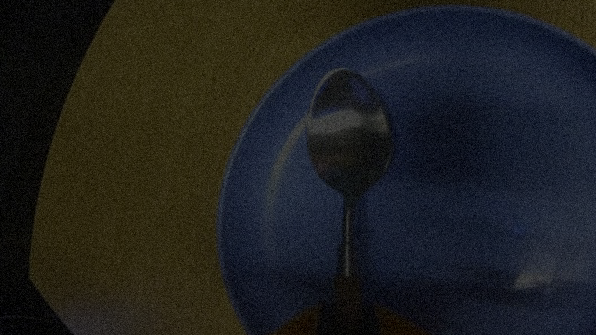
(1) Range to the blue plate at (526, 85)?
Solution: 13.8 centimetres
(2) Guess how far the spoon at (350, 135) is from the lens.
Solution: 16.5 centimetres
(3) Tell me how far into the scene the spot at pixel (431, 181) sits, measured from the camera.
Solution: 15.3 centimetres
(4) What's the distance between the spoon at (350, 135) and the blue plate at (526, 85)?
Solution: 8.4 centimetres
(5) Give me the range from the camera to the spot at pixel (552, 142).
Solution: 12.9 centimetres
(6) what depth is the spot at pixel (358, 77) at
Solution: 16.7 centimetres
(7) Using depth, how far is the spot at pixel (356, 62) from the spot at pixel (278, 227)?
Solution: 9.8 centimetres
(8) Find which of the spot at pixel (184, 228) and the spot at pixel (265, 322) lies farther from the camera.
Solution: the spot at pixel (184, 228)
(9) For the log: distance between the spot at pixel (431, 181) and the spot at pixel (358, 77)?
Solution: 6.4 centimetres
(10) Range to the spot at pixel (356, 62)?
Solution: 16.8 centimetres
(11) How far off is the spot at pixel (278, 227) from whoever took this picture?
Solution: 17.9 centimetres
